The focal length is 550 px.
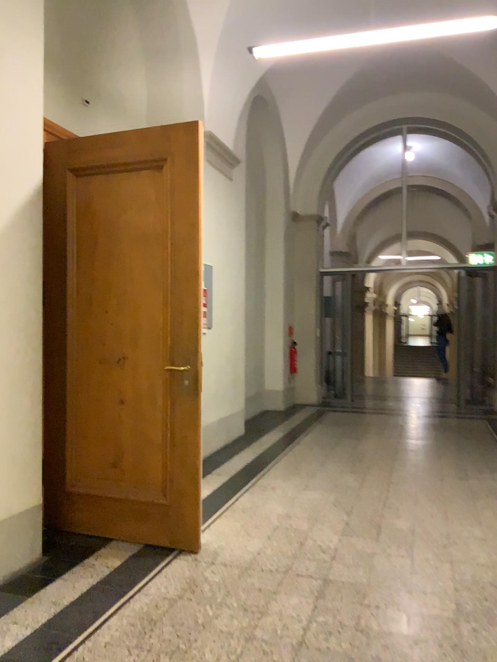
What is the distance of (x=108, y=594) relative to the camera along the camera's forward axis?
8.13 ft

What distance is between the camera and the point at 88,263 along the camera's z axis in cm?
327

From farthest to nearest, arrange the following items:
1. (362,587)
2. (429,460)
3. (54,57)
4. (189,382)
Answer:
(429,460) > (54,57) > (189,382) > (362,587)

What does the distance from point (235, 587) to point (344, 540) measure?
0.81 metres

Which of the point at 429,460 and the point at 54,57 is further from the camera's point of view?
the point at 429,460

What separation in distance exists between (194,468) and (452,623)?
57.2 inches

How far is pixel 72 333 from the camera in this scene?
10.8ft

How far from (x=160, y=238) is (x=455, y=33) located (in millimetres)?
2082

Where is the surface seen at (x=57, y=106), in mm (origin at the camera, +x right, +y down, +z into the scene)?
(-1254, -1435, 3621)

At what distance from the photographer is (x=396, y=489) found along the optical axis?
4.06 m

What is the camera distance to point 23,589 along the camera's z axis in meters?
2.53

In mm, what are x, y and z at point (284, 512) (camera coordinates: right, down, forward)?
(242, 1223, 3568)

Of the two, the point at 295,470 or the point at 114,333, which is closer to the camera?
the point at 114,333

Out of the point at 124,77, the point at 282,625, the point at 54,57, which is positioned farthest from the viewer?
the point at 124,77

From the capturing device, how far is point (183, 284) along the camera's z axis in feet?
9.90

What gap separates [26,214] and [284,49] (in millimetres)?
1979

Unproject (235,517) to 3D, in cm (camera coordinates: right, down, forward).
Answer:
(-8, 122, 347)

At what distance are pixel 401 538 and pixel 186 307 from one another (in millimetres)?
1794

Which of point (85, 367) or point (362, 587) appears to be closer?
point (362, 587)

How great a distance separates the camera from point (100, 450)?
325cm

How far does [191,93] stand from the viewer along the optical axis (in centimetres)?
484

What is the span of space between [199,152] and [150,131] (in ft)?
1.08

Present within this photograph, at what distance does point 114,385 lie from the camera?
10.6ft
